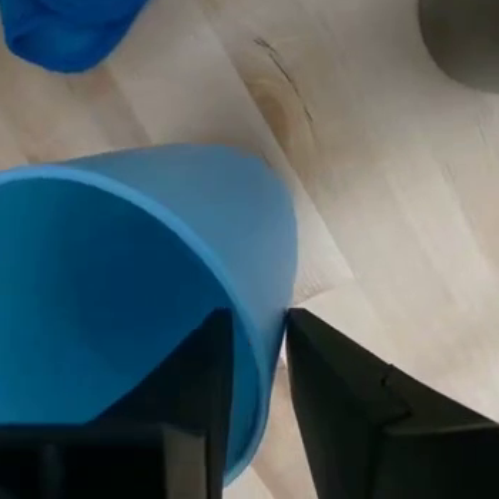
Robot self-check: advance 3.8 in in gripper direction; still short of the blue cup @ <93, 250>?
No.
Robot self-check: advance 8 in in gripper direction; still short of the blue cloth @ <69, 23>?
No.
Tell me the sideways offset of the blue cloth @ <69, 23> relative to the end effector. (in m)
Left 0.064 m.
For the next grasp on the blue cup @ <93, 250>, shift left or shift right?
Left.
